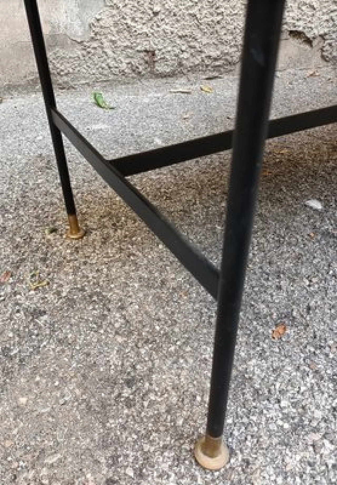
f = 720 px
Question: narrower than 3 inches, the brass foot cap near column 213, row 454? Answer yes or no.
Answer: Yes.

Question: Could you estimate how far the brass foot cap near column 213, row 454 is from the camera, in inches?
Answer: The camera sees the brass foot cap near column 213, row 454 at a depth of 32 inches.

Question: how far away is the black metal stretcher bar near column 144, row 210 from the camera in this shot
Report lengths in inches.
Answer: The estimated depth of the black metal stretcher bar near column 144, row 210 from the camera is 33 inches.

